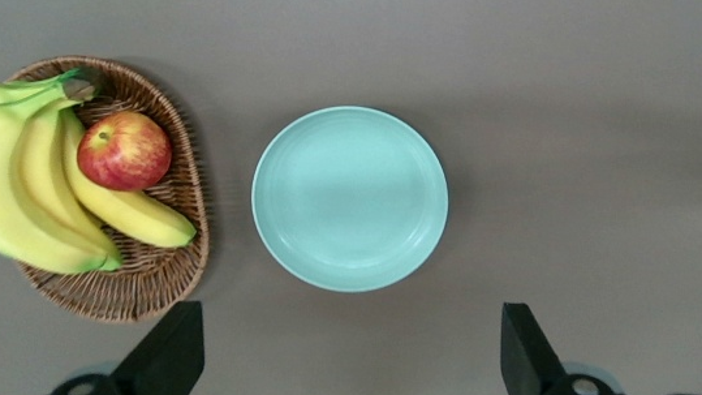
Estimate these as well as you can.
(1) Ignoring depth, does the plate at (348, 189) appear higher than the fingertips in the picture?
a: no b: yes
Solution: b
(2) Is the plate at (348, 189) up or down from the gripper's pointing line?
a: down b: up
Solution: a
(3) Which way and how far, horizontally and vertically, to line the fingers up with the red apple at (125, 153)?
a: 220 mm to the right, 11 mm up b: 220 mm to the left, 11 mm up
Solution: b
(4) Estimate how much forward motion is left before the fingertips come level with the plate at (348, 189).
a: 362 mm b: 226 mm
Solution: a
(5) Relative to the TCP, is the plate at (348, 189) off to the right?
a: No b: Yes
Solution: a
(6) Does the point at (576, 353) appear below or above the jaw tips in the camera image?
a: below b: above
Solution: a
